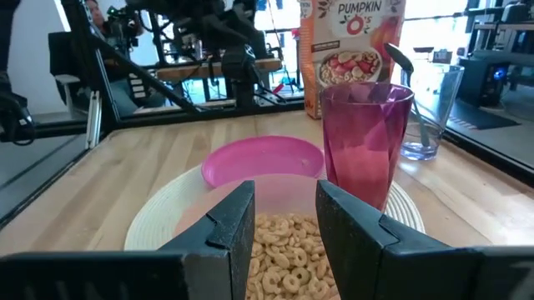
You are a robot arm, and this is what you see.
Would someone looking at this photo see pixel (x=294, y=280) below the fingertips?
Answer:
Yes.
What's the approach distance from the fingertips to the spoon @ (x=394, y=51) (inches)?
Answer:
Roughly 12.8 inches.
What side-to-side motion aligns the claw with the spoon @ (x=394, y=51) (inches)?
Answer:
Roughly 7.0 inches right for the spoon @ (x=394, y=51).
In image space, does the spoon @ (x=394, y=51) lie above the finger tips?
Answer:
Yes.
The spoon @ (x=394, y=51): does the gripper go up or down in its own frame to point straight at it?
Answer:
The gripper should go up.
